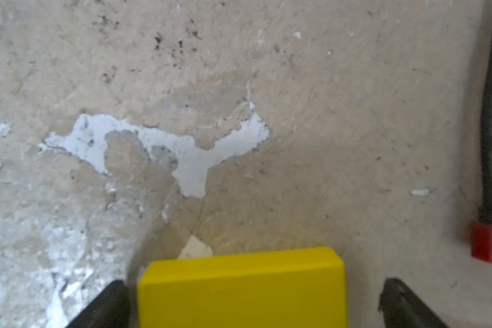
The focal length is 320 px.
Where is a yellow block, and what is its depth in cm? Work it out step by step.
Pixel: (241, 318)
Endpoints: (139, 327), (346, 310)
Apparent size = sqrt((346 - 139)**2 + (327 - 310)**2) = 208 px
True size ~ 5.7 cm
Distance from the camera = focal length * true size / apparent size = 320 * 5.7 / 208 = 8.8 cm
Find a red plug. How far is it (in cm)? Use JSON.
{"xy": [491, 236], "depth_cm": 9.9}
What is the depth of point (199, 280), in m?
0.087
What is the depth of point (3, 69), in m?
0.099
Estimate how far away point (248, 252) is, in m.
0.102
